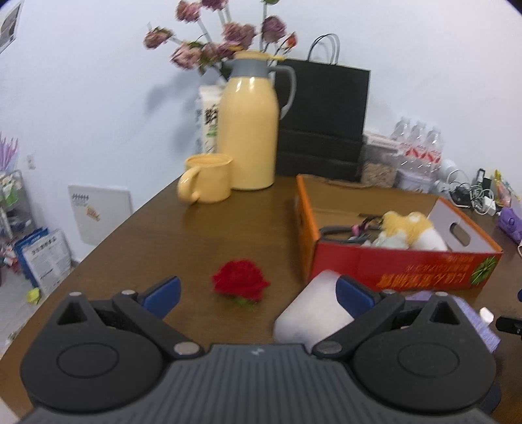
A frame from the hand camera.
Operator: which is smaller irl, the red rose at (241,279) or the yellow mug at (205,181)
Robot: the red rose
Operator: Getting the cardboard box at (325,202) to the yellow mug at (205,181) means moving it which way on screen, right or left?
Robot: left
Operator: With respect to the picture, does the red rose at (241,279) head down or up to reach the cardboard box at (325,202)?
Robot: up
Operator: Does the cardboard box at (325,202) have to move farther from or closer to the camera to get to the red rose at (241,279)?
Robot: closer
